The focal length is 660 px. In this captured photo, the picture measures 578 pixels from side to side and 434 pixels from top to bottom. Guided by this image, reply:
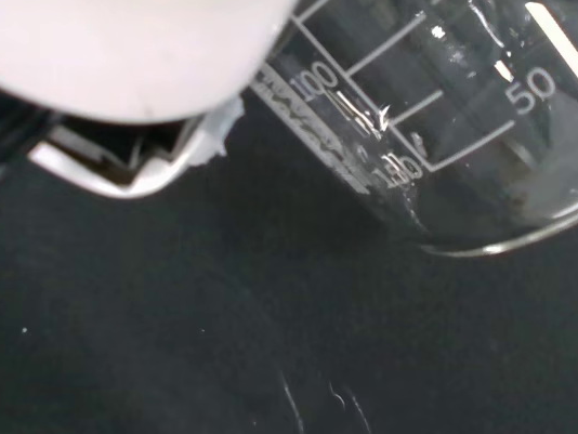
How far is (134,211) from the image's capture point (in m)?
0.224

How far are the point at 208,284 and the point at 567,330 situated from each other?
21.4 cm

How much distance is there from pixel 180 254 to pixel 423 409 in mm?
128

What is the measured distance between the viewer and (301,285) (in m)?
0.258

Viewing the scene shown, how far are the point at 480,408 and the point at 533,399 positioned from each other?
39 mm

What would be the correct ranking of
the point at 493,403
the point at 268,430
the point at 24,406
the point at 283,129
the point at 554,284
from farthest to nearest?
1. the point at 554,284
2. the point at 493,403
3. the point at 283,129
4. the point at 268,430
5. the point at 24,406

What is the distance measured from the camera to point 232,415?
23.1cm

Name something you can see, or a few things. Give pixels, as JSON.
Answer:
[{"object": "held beaker", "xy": [456, 84]}]

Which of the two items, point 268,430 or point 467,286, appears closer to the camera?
point 268,430

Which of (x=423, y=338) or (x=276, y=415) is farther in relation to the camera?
(x=423, y=338)

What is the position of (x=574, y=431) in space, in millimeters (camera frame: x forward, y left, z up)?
(339, -144, -109)

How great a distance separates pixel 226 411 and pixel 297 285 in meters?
0.055

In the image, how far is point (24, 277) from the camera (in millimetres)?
200

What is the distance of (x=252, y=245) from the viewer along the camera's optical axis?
24.9cm

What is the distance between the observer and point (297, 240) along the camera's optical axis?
261mm

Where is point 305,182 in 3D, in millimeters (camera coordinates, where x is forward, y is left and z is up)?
(269, -7, 14)

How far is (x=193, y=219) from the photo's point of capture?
0.237 metres

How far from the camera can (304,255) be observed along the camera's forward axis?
0.262m
